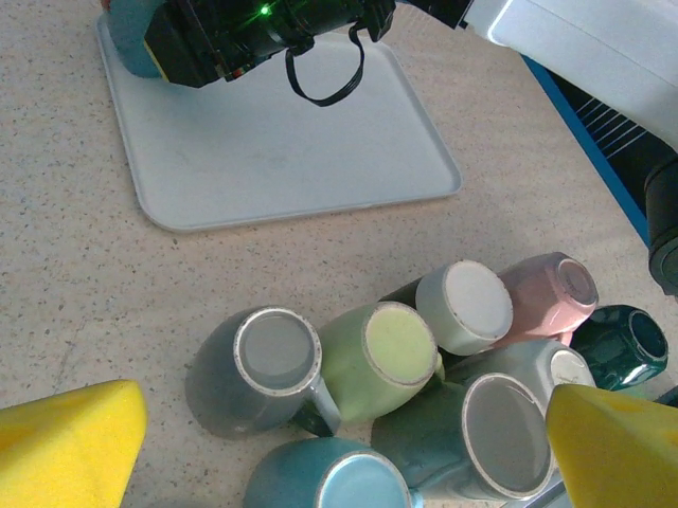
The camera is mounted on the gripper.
From where the camera stands, is the spot at pixel 90,333 or the spot at pixel 293,122 closer? Answer in a sentence.
Depth-wise, of the spot at pixel 90,333 and the spot at pixel 293,122, the nearer is the spot at pixel 90,333.
How far is the spot at pixel 226,300 from me, looking through this camera? Answer in a sentence.
The range from the camera to the spot at pixel 226,300 is 13.4 inches.
Taking the spot at pixel 271,326 as the closer one, how much farther is the spot at pixel 552,137? Answer in a sentence.
The spot at pixel 552,137 is more remote from the camera than the spot at pixel 271,326 by 18.2 inches.
depth from camera for the spot at pixel 484,383
Answer in a sentence.
The distance from the camera to the spot at pixel 484,383 is 10.5 inches.
Report the depth value at the spot at pixel 406,141. Answer in a sentence.
Relative to the camera, the spot at pixel 406,141 sits at a depth of 20.8 inches.
how far is the spot at pixel 271,326 from the spot at pixel 293,122 in real life
Answer in a sentence.
A straight line from the spot at pixel 293,122 to the spot at pixel 271,326 would be 11.5 inches long.
distance from the spot at pixel 90,333 to the spot at pixel 484,383? Answer in a sentence.
The 3D distance between the spot at pixel 90,333 and the spot at pixel 484,383 comes to 10.8 inches.
